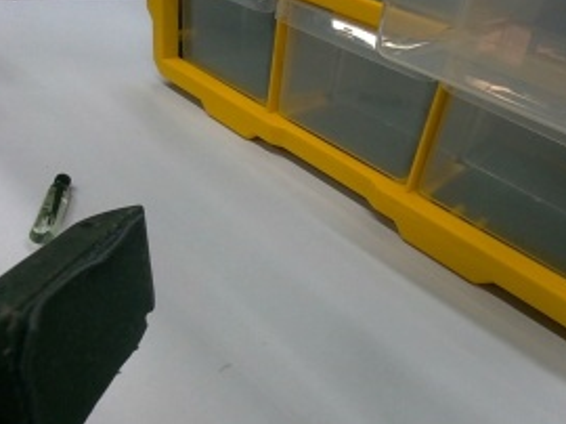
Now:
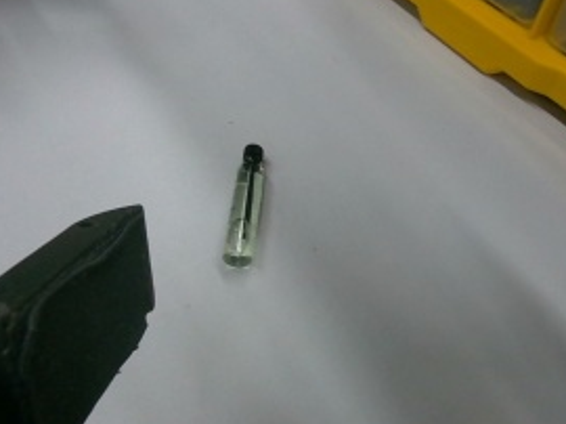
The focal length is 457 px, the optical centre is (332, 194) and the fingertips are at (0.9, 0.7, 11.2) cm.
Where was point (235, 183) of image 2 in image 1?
[46, 196]
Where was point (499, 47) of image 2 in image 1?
[252, 120]
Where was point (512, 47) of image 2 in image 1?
[258, 118]
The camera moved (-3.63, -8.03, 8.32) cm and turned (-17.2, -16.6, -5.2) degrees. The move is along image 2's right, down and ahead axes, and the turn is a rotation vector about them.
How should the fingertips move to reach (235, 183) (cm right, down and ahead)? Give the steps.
Match in image 1: (46, 196)
Lens distortion: small
With the camera's turn undone = (46, 196) rotated by (17.2, 16.6, 5.2) degrees = (204, 44)
Shift in y = 44 − 183 = -139 px
Pixels from centre = 44 − 194 = -150 px
Depth = (focal length × move down − pixels from centre × move ahead) ÷ shift = (457 × (-8.03) − (-150) × 8.32) ÷ (-139) = (-3669.71 − (-1248)) ÷ (-139) = -2421.71 ÷ (-139) = 17.4 cm
Right of the camera = (x − centre x) × depth ÷ focal length = (235 − 332) × 17.4 ÷ 457 = -3.7 cm
Down from the camera = (y − centre y) × depth ÷ focal length = (183 − 194) × 17.4 ÷ 457 = -0.4 cm
From the fingertips = (right, down, depth) − fingertips = (-3.7, -0.4, 17.4) − (0.9, 0.7, 11.2) = (-4.6, -1.1, 6.2) cm
Between the fingers? no
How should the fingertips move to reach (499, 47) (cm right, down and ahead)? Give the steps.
Match in image 1: (252, 120)
Lens distortion: small
With the camera's turn undone = (252, 120) rotated by (17.2, 16.6, 5.2) degrees = (399, -34)
Shift in x = 399 − 499 = -100 px
Pixels from centre = 399 − 332 = 67 px
Depth = (focal length × move right − pixels from centre × move ahead) ÷ shift = (457 × (-3.63) − 67 × 8.32) ÷ (-100) = (-1658.91 − 557.44) ÷ (-100) = -2216.35 ÷ (-100) = 22.2 cm
Right of the camera = (x − centre x) × depth ÷ focal length = (499 − 332) × 22.2 ÷ 457 = 8.1 cm
Down from the camera = (y − centre y) × depth ÷ focal length = (47 − 194) × 22.2 ÷ 457 = -7.1 cm
From the fingertips = (right, down, depth) − fingertips = (8.1, -7.1, 22.2) − (0.9, 0.7, 11.2) = (7.2, -7.8, 11.0) cm
Between the fingers? no
